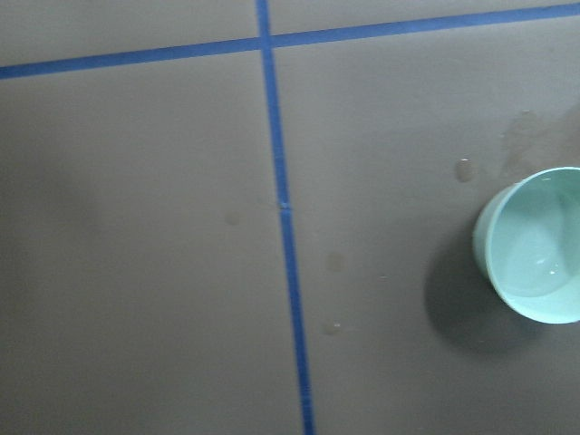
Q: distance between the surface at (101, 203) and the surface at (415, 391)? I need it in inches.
Straight line: 12.1 inches.
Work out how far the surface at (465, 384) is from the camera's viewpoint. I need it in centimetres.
Depth: 36.7 centimetres.
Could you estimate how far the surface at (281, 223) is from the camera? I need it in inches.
Around 13.8 inches.
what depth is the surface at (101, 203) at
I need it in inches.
Around 13.5 inches.
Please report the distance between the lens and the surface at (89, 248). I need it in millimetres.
Estimated at 344 millimetres.
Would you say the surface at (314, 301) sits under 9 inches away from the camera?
No.
